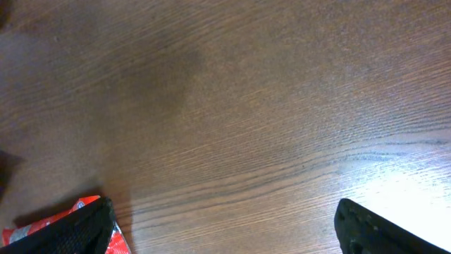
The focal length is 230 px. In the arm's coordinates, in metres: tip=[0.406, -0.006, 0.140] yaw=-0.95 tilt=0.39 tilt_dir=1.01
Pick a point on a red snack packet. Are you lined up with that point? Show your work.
Red snack packet: pixel (11, 235)
Going straight down, the gripper lands at: (246, 150)
Gap right in the image: about -0.285 m
Gap up in the image: about -0.111 m
Image right, in the arm's axes = (cos(yaw), sin(yaw)) = (cos(-0.95), sin(-0.95)) = (0.582, -0.813)
Image up, in the arm's axes = (-sin(yaw), cos(yaw)) = (0.813, 0.582)
Move = gap right * image right + gap up * image up = -0.285 * (0.582, -0.813) + (-0.111) * (0.813, 0.582) = (-0.256, 0.167) m
Target = tip + move = (0.406, -0.006) + (-0.256, 0.167) = (0.150, 0.161) m
Distance to move = sqrt((-0.256)^2 + 0.167^2) = 0.306 m
Lined up (within 0.02 m)? 0.306 >= 0.02, so no
